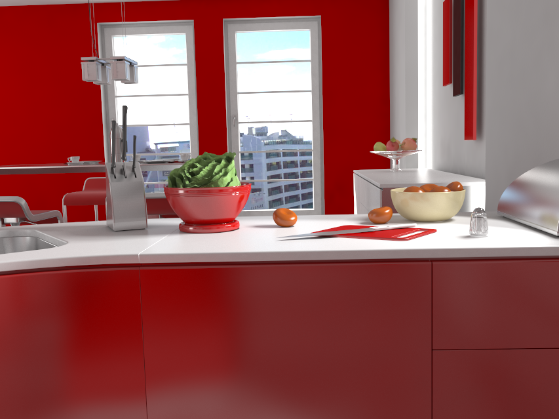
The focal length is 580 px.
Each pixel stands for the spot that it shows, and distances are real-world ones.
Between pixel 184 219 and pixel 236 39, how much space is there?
4925 mm

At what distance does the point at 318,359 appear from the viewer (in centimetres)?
121

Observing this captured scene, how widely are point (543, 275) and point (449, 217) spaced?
0.41 m

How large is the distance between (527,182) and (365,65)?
460 centimetres

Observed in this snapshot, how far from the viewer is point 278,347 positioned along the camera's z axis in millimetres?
1212

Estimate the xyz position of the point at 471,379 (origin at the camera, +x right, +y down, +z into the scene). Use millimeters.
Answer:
(398, 353, 1199)

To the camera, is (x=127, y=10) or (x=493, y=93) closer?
(x=493, y=93)

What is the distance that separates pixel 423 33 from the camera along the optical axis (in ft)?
16.7

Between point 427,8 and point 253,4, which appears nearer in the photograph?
point 427,8

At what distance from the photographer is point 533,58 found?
7.06 ft

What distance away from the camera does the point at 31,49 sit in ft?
19.9

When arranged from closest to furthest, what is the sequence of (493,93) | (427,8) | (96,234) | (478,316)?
(478,316)
(96,234)
(493,93)
(427,8)

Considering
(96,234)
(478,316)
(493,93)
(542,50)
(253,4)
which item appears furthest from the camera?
(253,4)

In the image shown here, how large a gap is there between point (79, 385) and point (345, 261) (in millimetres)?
613

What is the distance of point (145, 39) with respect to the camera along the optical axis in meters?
6.11

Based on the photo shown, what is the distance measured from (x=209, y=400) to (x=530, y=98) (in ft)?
5.49

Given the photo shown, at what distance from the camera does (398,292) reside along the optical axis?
1.19m

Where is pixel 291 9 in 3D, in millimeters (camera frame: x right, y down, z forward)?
(120, -2029, 5886)

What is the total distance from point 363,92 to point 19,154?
366 cm

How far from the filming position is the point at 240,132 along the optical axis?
6.17 metres

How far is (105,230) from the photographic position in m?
1.57

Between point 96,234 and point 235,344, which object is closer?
point 235,344

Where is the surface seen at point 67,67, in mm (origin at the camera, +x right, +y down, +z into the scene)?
(-2204, -1477, 6062)
